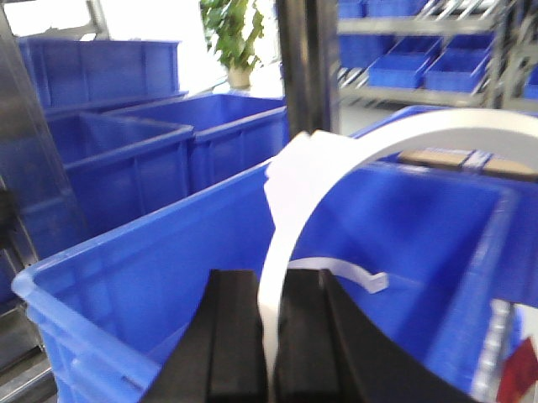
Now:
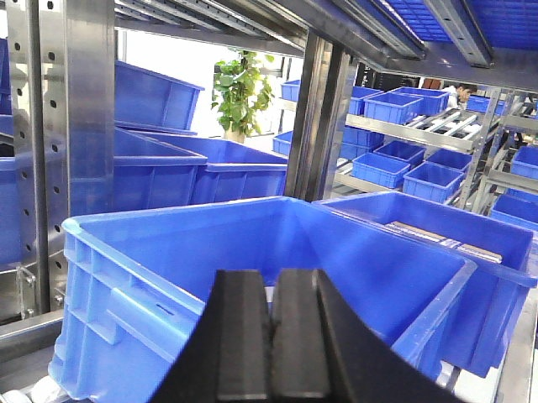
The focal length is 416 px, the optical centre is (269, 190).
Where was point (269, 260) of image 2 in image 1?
hidden
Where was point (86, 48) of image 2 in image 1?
out of view
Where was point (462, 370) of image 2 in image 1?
[519, 304]
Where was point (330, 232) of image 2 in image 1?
[342, 184]
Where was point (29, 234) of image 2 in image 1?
[10, 276]
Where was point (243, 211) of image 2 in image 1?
[236, 190]
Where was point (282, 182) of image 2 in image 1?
[285, 127]
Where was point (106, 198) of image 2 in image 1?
[74, 221]
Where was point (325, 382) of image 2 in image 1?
on the gripper
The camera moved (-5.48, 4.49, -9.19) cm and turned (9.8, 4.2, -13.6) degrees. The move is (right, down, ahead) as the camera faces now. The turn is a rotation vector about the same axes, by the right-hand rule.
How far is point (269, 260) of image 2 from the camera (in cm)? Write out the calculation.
Same point in image 1: hidden, so can't triangulate
Depth by eye ≈ 75.0 cm
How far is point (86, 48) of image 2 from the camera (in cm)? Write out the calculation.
Same point in image 1: out of view, so can't triangulate
Depth by eye ≈ 45.5 cm
